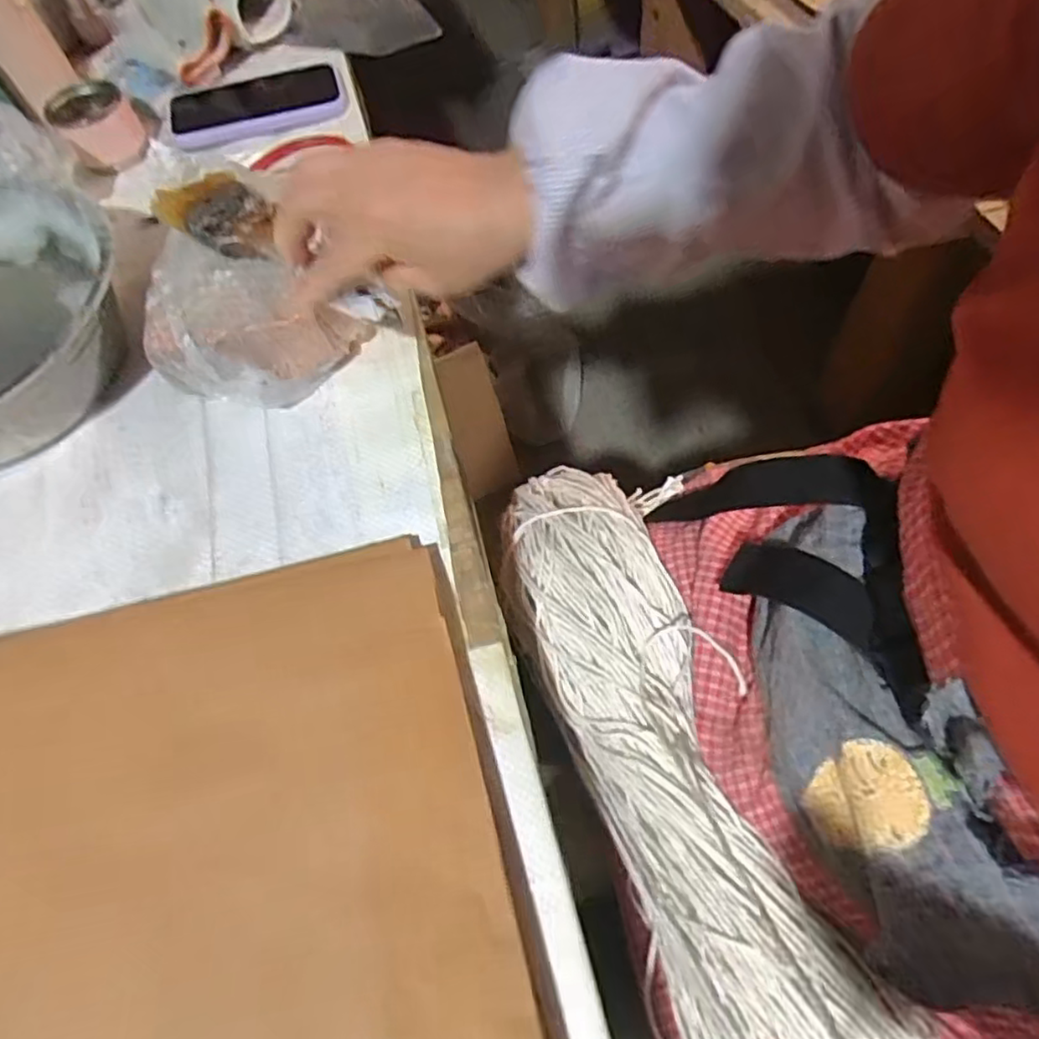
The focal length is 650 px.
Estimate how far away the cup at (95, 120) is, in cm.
55.8
